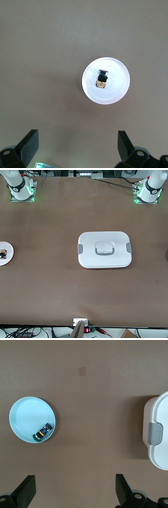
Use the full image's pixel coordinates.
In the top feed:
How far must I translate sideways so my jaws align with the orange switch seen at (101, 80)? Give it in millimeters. Lining my fingers up with the orange switch seen at (101, 80) takes a sideways move of 64 mm to the right.
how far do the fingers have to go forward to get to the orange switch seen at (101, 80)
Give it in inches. The along-axis distance from the fingertips to the orange switch seen at (101, 80) works out to 13.8 in.
